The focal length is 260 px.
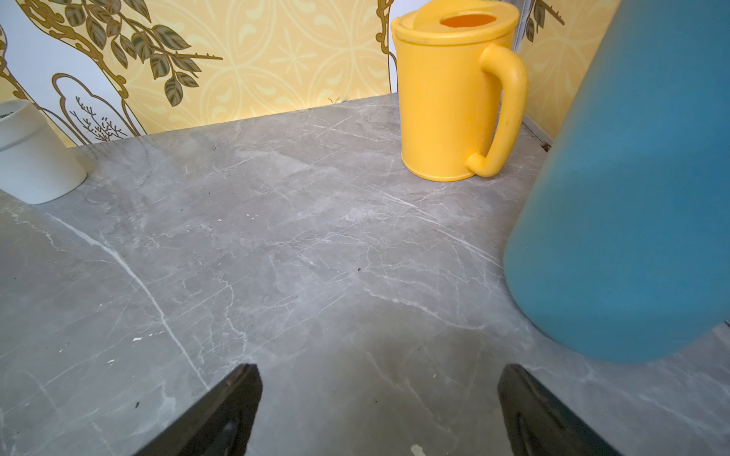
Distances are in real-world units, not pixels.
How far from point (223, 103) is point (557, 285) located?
49.5 centimetres

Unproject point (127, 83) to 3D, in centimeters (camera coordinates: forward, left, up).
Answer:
(39.8, 35.5, 20.1)

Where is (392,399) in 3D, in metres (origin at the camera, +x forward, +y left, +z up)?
(0.148, -0.016, -0.092)

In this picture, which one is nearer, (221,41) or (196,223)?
(196,223)

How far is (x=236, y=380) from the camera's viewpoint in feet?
0.281

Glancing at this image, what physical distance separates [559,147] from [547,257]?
0.169 ft

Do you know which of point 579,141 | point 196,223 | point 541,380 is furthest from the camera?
point 196,223

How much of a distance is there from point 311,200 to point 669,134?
0.244 meters

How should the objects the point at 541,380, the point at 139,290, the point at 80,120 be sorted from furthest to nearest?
the point at 80,120 > the point at 139,290 > the point at 541,380

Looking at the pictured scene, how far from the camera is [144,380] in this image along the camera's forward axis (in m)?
0.176

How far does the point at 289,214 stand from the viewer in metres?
0.261

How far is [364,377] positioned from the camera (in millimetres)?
158

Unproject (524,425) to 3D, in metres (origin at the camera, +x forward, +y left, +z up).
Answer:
(0.079, -0.050, -0.057)

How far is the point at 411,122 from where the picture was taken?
0.776 feet

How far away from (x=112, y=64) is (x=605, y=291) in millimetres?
593

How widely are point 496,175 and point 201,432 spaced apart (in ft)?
0.911

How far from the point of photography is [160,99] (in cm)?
41.6

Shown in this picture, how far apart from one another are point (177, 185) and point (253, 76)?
0.200 metres

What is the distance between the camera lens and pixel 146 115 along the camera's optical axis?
0.429m

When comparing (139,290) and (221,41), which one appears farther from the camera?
(221,41)

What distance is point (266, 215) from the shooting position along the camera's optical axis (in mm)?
265

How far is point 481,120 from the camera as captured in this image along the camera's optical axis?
0.714 feet
